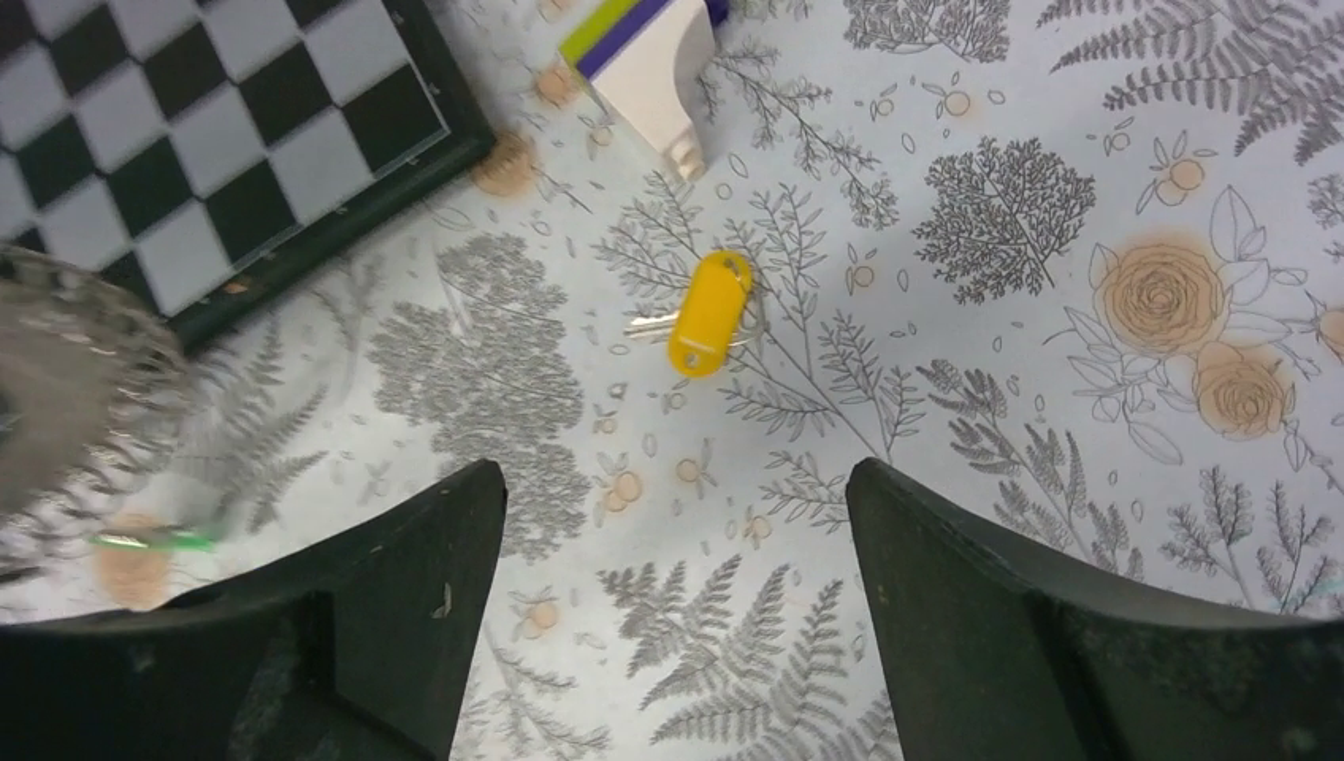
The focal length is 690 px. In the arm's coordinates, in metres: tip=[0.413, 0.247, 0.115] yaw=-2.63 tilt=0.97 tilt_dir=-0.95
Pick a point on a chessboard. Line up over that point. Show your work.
Chessboard: pixel (225, 127)
Where the gripper would land: (727, 461)
Offset right in the image ≈ -0.204 m
Offset up in the image ≈ 0.140 m
Image right, in the arm's axes = (cos(yaw), sin(yaw)) = (cos(-2.63), sin(-2.63)) = (-0.872, -0.490)
Image up, in the arm's axes = (-sin(yaw), cos(yaw)) = (0.490, -0.872)
Move = offset right × image right + offset up × image up = -0.204 × (-0.872, -0.490) + 0.140 × (0.490, -0.872) = (0.246, -0.022) m
New position = tip + move = (0.413, 0.247) + (0.246, -0.022) = (0.659, 0.225) m
Length of the move = √(0.246² + (-0.022)²) = 0.247 m
Lined up before the move (within 0.02 m)? 0.247 ≥ 0.02, so no
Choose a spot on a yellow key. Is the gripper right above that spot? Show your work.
Yellow key: pixel (720, 281)
Where the gripper would land: (727, 461)
Offset right in the image ≈ 0.000 m
Offset up in the image ≈ 0.067 m
Image right, in the arm's axes = (cos(yaw), sin(yaw)) = (cos(-2.63), sin(-2.63)) = (-0.872, -0.490)
Image up, in the arm's axes = (-sin(yaw), cos(yaw)) = (0.490, -0.872)
Move = offset right × image right + offset up × image up = 0.000 × (-0.872, -0.490) + 0.067 × (0.490, -0.872) = (0.033, -0.058) m
New position = tip + move = (0.413, 0.247) + (0.033, -0.058) = (0.446, 0.189) m
Length of the move = √(0.033² + (-0.058)²) = 0.067 m
Lined up (within 0.02 m)? 0.067 ≥ 0.02, so no
